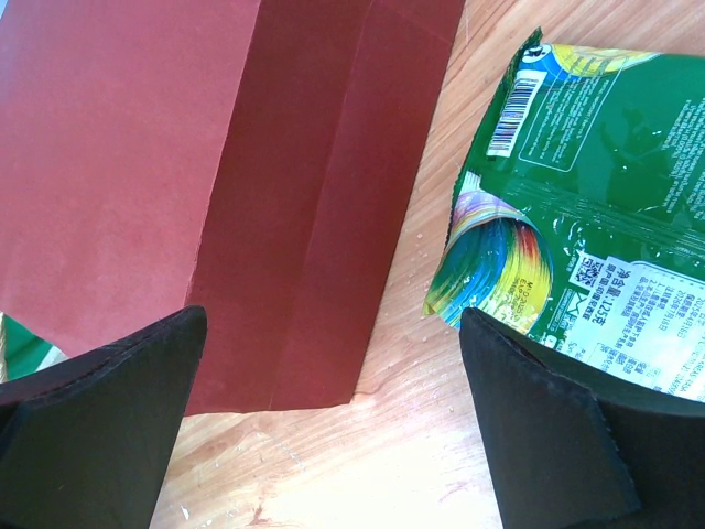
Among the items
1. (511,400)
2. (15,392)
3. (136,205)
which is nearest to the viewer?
(15,392)

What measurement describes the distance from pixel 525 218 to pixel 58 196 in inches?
8.80

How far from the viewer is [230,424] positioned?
35.1cm

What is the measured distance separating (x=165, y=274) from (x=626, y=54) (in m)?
0.202

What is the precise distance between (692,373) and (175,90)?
21.9 centimetres

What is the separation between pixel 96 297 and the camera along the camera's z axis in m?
0.204

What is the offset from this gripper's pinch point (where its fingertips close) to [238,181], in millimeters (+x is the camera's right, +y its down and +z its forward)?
(-39, -52, 25)

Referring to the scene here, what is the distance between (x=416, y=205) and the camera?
23.9cm

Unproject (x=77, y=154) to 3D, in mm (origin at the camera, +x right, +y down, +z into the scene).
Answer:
(-134, -53, 209)

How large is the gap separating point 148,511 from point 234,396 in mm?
100

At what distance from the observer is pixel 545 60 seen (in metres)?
0.172

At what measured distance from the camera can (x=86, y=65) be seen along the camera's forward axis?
0.207 meters

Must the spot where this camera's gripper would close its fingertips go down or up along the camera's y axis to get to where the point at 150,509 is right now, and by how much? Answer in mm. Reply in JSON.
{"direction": "down", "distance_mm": 45}

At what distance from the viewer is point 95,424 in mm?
85

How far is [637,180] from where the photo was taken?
14.6cm

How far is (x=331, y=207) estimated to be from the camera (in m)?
0.208

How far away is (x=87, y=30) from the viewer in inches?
8.23

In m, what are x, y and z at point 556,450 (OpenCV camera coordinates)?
(0.040, 0.036, 0.082)

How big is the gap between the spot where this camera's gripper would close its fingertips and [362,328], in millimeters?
105

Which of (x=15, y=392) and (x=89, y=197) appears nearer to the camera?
(x=15, y=392)

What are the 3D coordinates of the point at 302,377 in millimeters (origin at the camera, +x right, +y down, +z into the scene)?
(-26, 63, 234)

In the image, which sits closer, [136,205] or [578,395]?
[578,395]

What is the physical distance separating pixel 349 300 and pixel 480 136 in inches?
4.23

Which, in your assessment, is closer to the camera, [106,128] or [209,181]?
[209,181]

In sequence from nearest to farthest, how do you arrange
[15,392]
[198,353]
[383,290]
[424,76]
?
[15,392], [198,353], [424,76], [383,290]

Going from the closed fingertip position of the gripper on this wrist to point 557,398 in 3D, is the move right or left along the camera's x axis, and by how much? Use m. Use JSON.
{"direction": "right", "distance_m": 0.046}
